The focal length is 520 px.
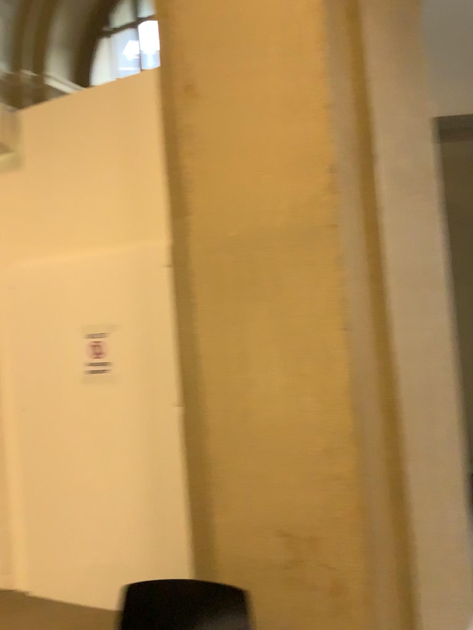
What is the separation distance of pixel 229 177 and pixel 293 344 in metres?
0.60

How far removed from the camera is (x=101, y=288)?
314 cm

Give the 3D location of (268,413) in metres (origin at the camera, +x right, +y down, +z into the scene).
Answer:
(0.10, 0.33, 1.71)

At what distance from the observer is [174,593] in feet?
5.24

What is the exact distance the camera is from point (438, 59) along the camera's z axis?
4.40 meters

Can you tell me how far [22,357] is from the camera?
338 centimetres

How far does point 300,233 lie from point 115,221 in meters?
1.76

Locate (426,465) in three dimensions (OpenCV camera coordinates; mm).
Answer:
(658, 531, 1829)

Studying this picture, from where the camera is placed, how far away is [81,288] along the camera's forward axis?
3199 mm

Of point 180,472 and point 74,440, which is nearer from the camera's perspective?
point 180,472

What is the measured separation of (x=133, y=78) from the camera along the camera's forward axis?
3.09 metres

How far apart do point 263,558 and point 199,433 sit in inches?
18.9

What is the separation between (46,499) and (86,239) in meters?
1.66

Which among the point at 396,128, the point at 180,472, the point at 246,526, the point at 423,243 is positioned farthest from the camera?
the point at 180,472

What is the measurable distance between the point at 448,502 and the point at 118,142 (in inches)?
101

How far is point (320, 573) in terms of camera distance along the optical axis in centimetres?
163

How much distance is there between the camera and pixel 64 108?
10.8 ft

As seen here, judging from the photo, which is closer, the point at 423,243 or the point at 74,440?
the point at 423,243

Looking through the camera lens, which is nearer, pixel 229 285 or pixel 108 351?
pixel 229 285

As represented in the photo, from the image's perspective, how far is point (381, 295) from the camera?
5.65 feet

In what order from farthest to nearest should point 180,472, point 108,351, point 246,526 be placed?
point 108,351, point 180,472, point 246,526

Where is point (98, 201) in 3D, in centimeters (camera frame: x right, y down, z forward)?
(-84, -68, 318)

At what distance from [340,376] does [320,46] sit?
3.38 ft
